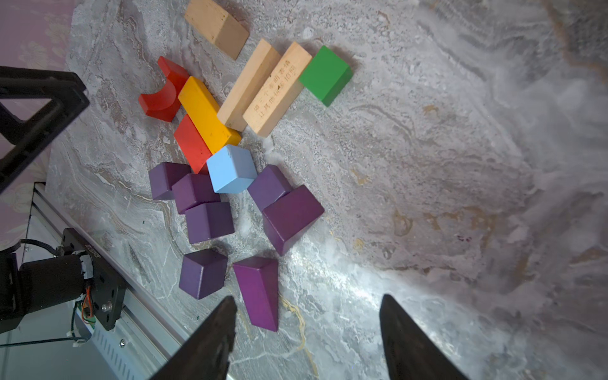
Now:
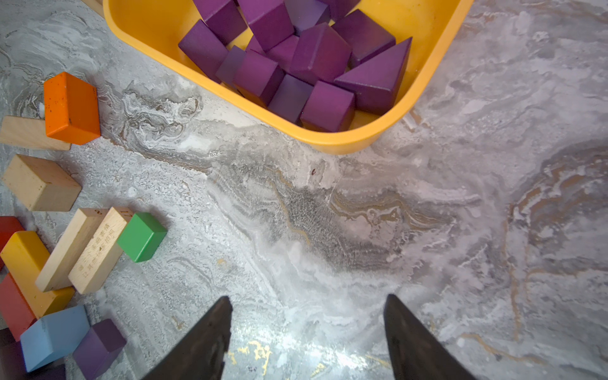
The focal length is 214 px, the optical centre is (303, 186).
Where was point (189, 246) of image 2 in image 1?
[382, 92]
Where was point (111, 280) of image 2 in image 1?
[279, 129]
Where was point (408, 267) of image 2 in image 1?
out of view
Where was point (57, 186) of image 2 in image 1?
[235, 21]
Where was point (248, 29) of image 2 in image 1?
out of view
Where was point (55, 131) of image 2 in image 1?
out of view
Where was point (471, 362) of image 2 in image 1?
out of view
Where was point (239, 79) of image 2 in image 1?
out of view
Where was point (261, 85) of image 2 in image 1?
out of view
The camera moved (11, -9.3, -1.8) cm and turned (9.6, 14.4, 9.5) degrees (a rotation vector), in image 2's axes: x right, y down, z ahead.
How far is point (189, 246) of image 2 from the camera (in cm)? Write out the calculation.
Match in image 1: (382, 92)
Lens distortion: small, but non-square pixels can throw off triangulation
Depth ≈ 19.3 cm
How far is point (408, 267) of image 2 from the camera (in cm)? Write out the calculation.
Match in image 1: out of view, so can't triangulate
Depth ≈ 15.3 cm
